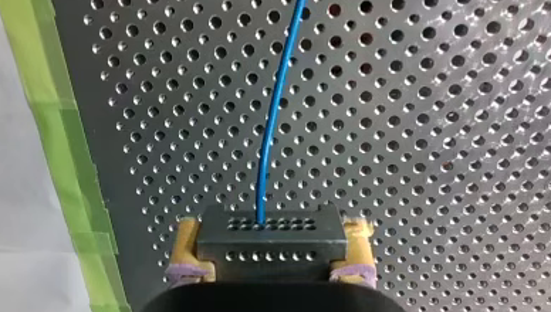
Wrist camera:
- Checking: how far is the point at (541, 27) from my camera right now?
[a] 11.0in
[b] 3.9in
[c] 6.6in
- a
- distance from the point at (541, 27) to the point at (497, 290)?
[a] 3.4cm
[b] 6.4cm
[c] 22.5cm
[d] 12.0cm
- c
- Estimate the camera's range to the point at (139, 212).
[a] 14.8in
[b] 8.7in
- a
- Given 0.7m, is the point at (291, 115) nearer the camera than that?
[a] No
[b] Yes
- b
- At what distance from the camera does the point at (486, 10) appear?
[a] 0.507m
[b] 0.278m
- b
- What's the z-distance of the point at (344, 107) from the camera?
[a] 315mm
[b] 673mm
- a
